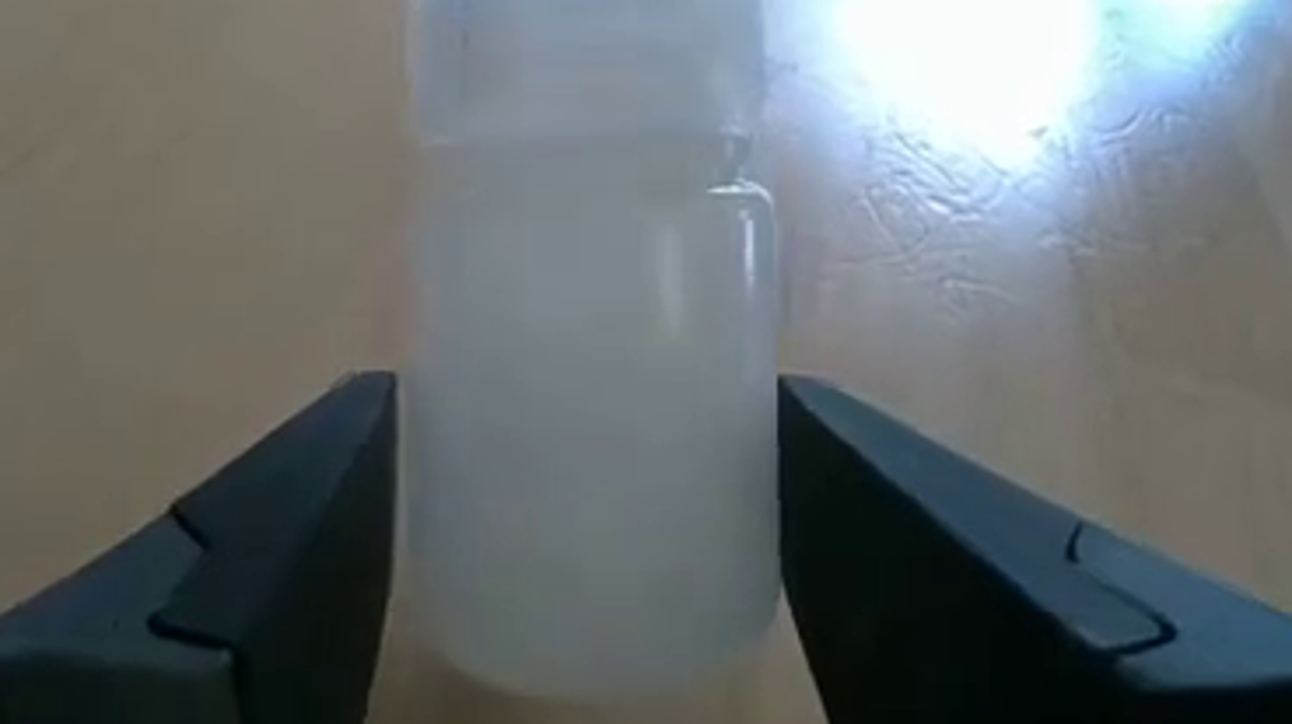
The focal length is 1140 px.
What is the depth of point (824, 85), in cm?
22.5
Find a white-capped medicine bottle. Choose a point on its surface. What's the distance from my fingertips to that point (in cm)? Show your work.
Where the fingertips would meet: pixel (585, 443), depth ≈ 11.0 cm
White-capped medicine bottle: pixel (593, 288), depth ≈ 8.7 cm
Ahead = object depth − fingertip depth = 8.7 − 11.0 = -2.3 cm
Right of the fingertips ≈ -0.1 cm
Down from the fingertips ≈ -1.6 cm
Total distance = √(ahead² + right² + down²) = √((-2.3)² + (-0.1)² + (-1.6)²) = 2.8 cm
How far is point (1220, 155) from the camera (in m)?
0.240
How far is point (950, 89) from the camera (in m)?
0.236
